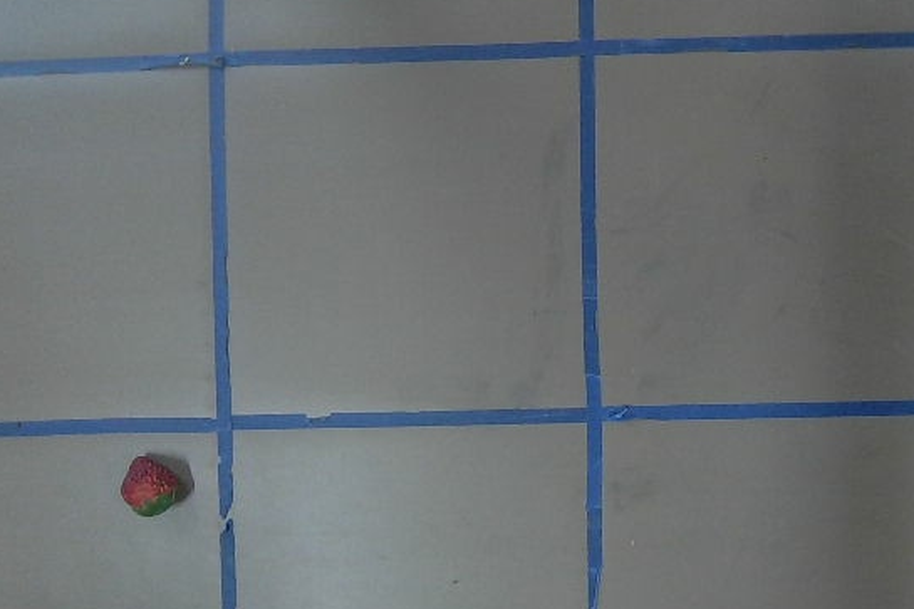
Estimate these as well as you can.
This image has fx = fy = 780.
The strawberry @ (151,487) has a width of three centimetres.
